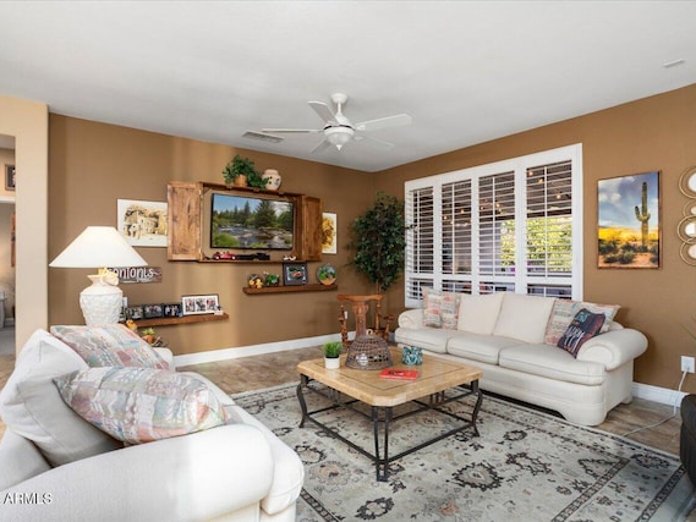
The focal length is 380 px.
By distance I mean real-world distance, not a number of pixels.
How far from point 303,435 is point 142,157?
12.4ft

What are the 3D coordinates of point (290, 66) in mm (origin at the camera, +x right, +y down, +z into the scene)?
(-456, -1552, 3049)

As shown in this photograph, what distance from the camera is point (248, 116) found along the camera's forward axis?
4.14 metres

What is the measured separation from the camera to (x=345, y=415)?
313 cm

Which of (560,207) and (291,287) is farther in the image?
(291,287)

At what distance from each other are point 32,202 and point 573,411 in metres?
5.13

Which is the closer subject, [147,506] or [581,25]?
[147,506]

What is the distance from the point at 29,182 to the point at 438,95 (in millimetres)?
3969

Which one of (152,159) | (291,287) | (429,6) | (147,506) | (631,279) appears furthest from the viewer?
(291,287)

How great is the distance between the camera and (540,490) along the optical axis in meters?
2.10

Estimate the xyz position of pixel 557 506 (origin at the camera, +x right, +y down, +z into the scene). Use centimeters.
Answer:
(109, 128, 196)

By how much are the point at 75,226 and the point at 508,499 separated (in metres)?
4.75

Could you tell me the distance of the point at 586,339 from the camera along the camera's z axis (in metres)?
3.12

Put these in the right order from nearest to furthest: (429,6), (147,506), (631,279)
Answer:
(147,506)
(429,6)
(631,279)

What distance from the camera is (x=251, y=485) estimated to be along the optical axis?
124 centimetres

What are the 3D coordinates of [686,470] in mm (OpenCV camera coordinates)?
(1888, 1164, 2075)

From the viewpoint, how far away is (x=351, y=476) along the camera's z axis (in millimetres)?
2274

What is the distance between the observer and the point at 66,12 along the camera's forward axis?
2439 mm

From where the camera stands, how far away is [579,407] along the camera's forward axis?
290 centimetres

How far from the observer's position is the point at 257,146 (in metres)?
5.23

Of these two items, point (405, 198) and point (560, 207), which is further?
point (405, 198)

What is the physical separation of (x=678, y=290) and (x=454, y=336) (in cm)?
203

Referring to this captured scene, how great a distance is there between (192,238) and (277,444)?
12.4ft
